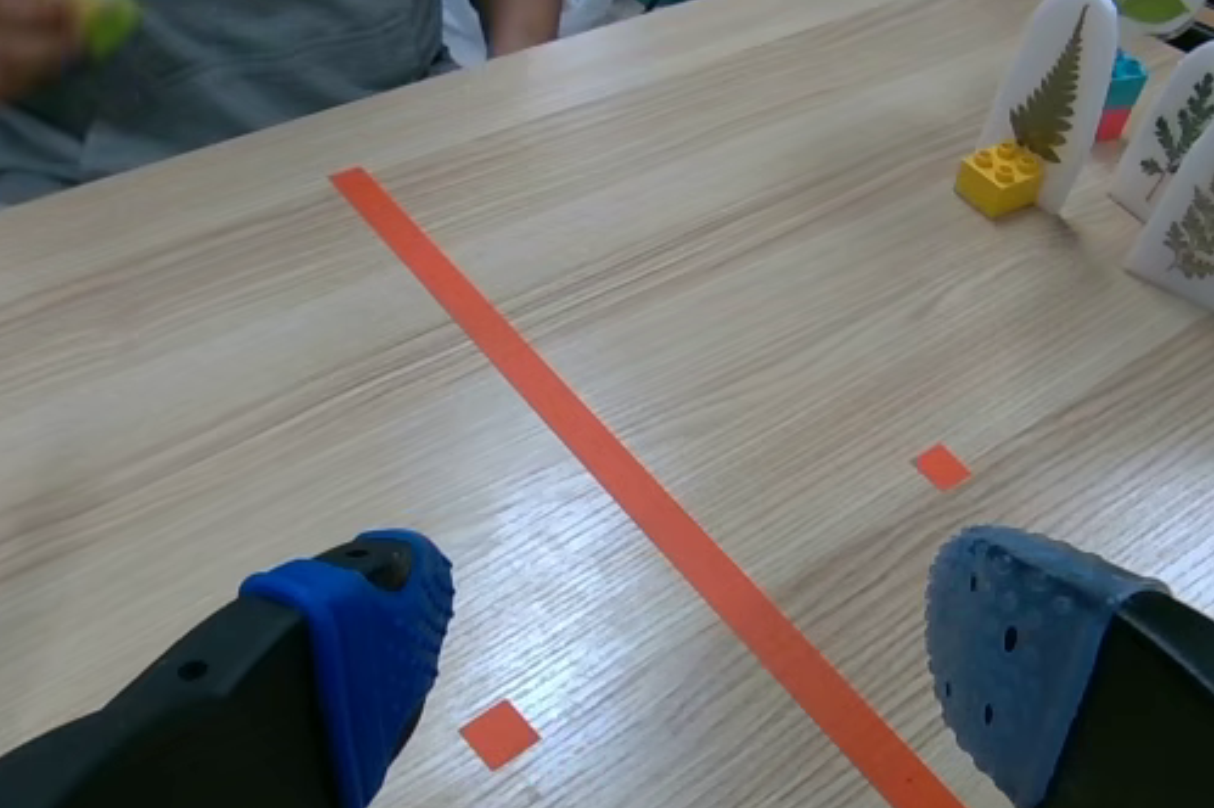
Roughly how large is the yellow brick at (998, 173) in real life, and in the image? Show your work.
Actual size ≈ 3.6 cm
Endpoints: (990, 149), (1011, 211)
Apparent size = √((1011 - 990)² + (211 - 149)²) = 65 px
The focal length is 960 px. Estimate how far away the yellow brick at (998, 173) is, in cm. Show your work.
Depth = focal length · actual size / apparent size = 960 · 3.6 / 65 = 53.2 cm
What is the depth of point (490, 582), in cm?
36.4
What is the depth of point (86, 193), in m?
0.50
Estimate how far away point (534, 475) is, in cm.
39.6
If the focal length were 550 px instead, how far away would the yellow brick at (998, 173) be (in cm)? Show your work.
Depth = focal length · actual size / apparent size = 550 · 3.6 / 65 = 30.5 cm
